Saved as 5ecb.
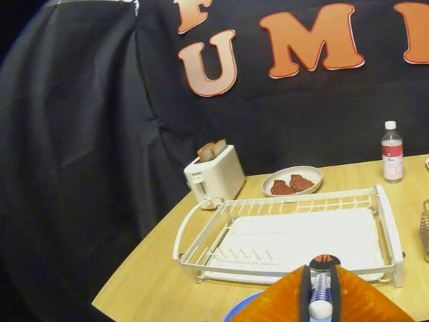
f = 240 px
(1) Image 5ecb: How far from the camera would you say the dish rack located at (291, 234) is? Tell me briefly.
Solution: Roughly 0.474 meters.
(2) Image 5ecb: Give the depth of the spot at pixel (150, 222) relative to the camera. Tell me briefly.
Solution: 1.078 meters or so.
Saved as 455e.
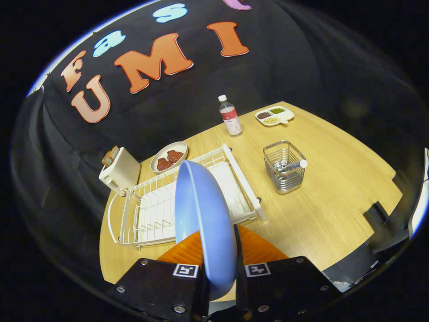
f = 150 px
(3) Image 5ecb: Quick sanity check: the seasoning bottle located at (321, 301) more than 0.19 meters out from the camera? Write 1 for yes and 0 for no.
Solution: 0
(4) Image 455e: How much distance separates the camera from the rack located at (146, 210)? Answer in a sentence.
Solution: It's about 0.446 meters away.
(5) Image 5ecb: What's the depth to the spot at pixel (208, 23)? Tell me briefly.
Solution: About 0.852 meters from the camera.
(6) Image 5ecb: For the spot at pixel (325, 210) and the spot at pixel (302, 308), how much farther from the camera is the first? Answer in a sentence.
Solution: The spot at pixel (325, 210) is farther by 0.426 meters.
